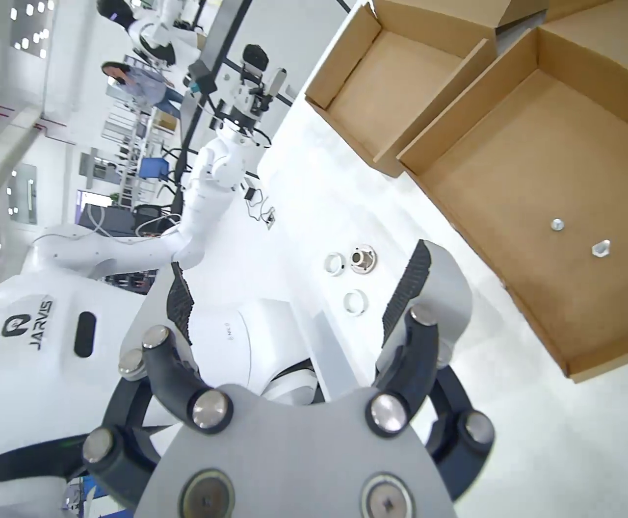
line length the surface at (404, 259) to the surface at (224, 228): 275.2 centimeters.
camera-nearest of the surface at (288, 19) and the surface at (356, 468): The surface at (356, 468).
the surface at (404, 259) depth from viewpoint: 38.0 centimeters.
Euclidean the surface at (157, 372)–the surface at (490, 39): 47.4 centimeters.
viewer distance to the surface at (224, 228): 288.3 centimeters.
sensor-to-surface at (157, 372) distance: 6.8 centimeters.
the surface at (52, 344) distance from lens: 27.9 centimeters.
